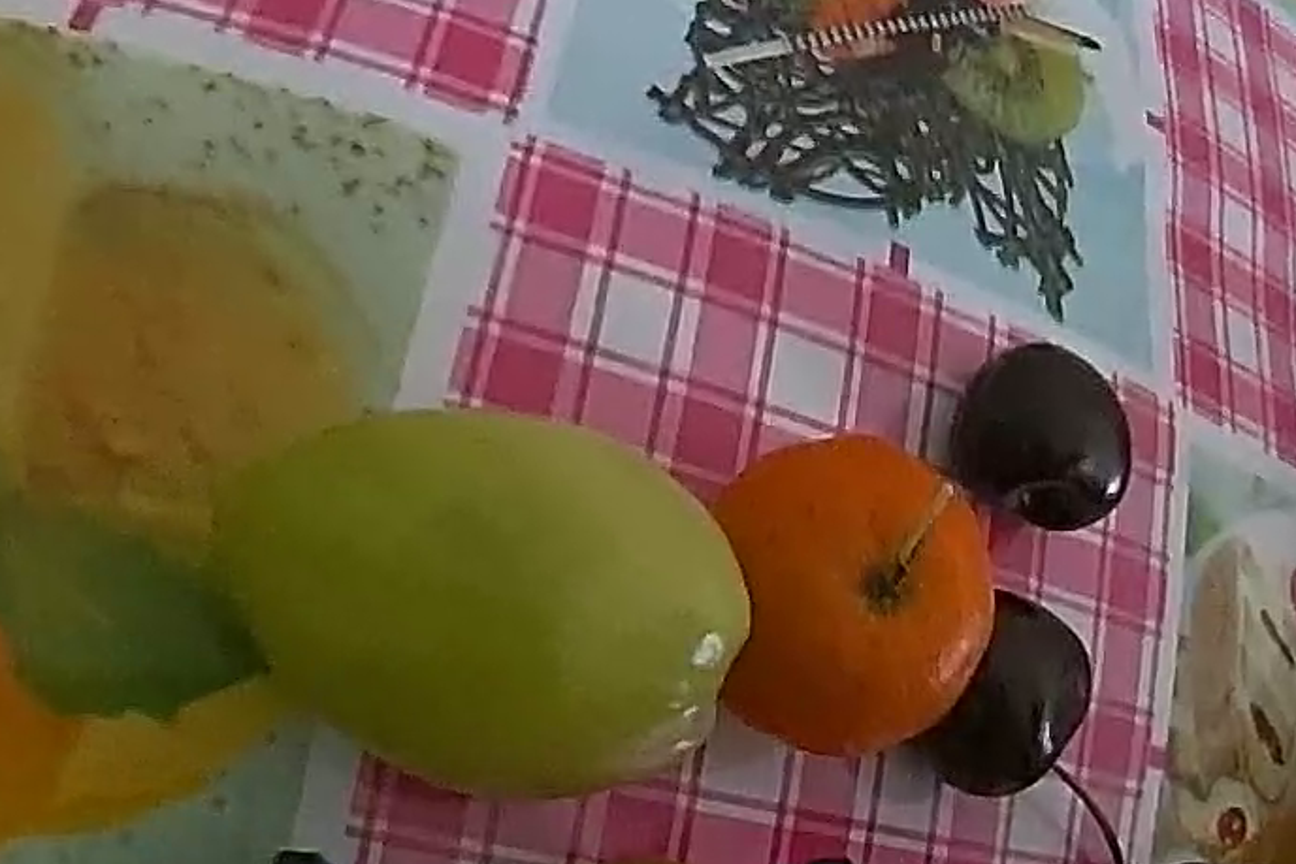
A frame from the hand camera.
The width of the green fruit at (507, 605) is 1.4 inches.
From one end to the other, the green fruit at (507, 605) is roughly 2.0 inches.
